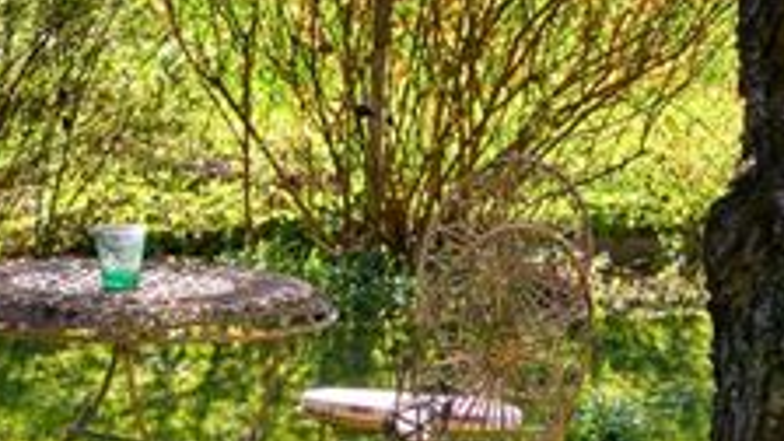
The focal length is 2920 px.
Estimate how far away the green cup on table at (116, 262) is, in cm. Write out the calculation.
Endpoints: (119, 224), (119, 292)
Real size ~ 13.2 cm
Size in pixels = 292 - 224 = 68 px
Depth = focal length * real size / size in pixels = 2920 * 13.2 / 68 = 566.8 cm
